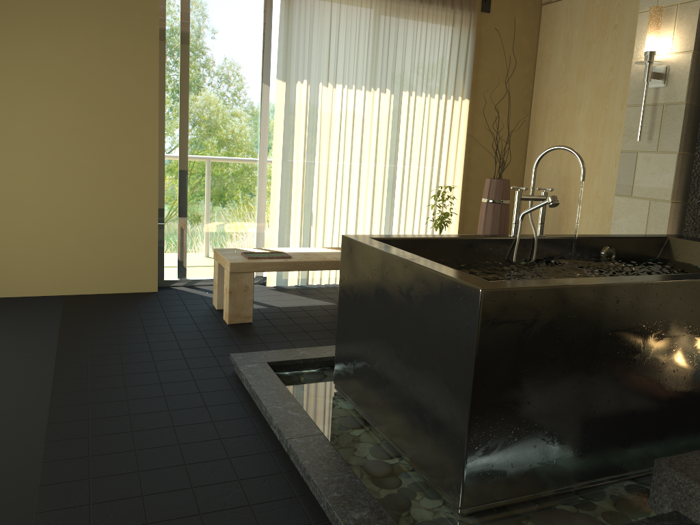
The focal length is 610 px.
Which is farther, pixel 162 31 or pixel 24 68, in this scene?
pixel 162 31

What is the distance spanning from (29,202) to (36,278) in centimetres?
53

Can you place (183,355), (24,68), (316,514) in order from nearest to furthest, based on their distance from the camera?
(316,514)
(183,355)
(24,68)

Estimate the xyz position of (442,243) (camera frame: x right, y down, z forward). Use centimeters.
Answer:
(43, -4, 283)

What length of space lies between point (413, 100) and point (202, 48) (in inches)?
68.5

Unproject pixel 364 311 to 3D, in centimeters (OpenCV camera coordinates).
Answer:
(6, 24, 251)

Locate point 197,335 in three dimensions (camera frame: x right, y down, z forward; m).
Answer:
(-0.89, 0.49, 3.56)

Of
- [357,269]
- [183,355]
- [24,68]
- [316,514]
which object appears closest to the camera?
[316,514]

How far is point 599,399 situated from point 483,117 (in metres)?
3.78

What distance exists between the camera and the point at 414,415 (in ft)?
7.01

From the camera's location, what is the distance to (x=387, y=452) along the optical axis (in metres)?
2.29

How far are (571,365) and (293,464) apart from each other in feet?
3.37

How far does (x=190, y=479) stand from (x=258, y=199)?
3.09 m

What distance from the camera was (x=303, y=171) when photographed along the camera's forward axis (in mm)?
4774

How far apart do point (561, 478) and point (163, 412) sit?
1.58 meters

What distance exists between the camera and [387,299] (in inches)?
91.3

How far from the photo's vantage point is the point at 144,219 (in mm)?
4411

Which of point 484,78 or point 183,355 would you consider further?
point 484,78

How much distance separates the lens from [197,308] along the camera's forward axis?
13.6 feet

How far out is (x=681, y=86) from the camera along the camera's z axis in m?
3.81

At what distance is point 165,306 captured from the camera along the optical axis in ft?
13.6

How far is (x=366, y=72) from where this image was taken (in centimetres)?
484

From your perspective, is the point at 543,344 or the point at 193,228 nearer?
the point at 543,344
